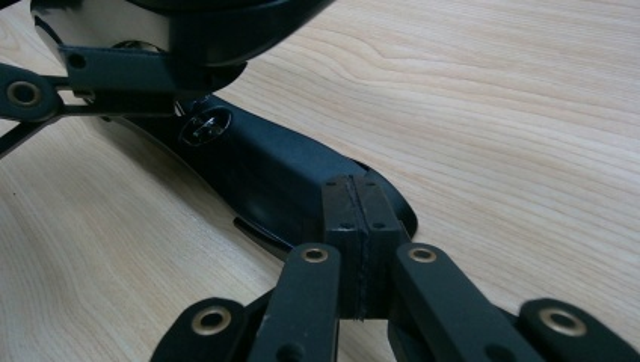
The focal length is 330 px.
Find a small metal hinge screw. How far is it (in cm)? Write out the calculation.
Pixel: (204, 127)
Edge pixels: (179, 136), (232, 117)
Span in pixels = √((232 - 179)² + (136 - 117)²) = 56 px
True span ≈ 2.7 cm
Distance = focal length × true span / span in pixels = 330 × 2.7 / 56 = 15.9 cm
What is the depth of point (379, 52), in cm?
20.5
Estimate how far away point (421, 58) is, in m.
0.195
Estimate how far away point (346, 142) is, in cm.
16.2
